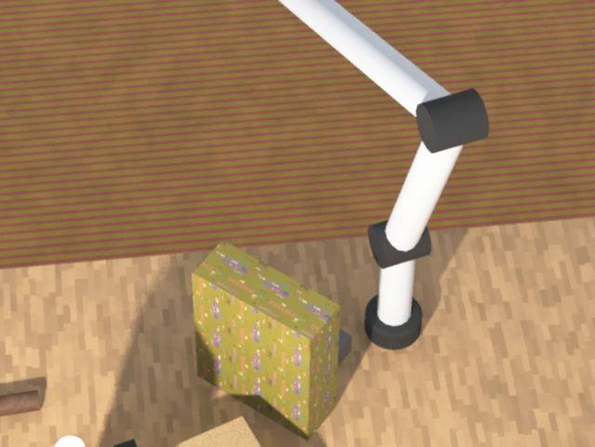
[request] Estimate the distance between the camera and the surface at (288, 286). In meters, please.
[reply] About 2.32 metres
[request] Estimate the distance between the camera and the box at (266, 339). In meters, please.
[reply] About 2.33 metres
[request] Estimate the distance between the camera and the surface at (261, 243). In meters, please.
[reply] About 3.70 metres
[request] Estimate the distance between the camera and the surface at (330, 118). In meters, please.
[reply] About 3.89 metres
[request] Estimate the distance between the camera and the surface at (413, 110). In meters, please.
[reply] About 2.13 metres
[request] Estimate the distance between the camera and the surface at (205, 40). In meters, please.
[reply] About 4.01 metres
